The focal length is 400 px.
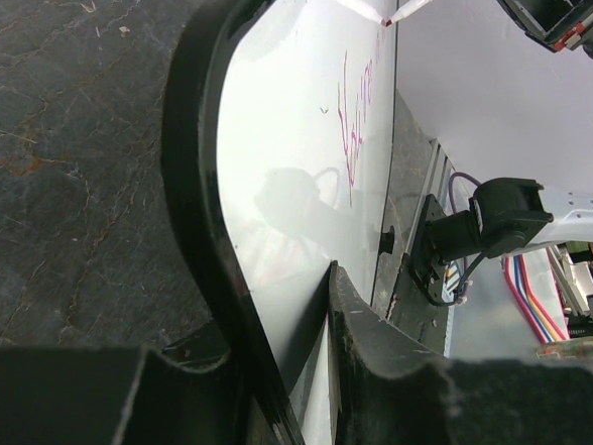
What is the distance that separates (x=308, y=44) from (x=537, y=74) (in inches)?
28.60

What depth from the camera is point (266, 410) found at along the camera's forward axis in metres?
0.090

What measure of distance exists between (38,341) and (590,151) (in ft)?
2.871

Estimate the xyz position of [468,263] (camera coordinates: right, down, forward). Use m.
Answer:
(0.277, 0.067, 0.630)

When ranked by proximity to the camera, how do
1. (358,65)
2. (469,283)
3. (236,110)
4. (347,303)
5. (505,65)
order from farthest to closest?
(505,65) → (469,283) → (358,65) → (347,303) → (236,110)

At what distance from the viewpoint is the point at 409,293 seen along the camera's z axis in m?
0.482

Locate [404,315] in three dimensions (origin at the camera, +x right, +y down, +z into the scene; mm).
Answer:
(125, 107, 454)

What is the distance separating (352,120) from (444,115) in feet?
2.196

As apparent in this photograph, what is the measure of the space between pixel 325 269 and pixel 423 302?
39.9 centimetres

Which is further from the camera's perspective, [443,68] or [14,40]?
[443,68]

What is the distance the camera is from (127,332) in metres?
0.219

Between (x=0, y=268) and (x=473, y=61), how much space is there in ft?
2.457

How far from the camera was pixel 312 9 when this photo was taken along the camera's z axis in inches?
4.50

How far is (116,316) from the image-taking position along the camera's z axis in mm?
217

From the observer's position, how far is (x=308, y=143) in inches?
4.52

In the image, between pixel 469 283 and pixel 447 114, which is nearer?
pixel 469 283

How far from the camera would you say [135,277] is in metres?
0.233

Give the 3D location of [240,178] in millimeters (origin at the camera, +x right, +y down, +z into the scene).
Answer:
(-11, -8, 75)

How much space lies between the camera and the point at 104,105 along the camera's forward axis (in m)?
0.256

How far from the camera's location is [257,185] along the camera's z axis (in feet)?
0.271

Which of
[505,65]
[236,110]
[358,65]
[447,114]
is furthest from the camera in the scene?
[447,114]

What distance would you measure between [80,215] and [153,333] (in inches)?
3.09

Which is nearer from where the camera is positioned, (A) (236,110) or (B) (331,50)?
(A) (236,110)
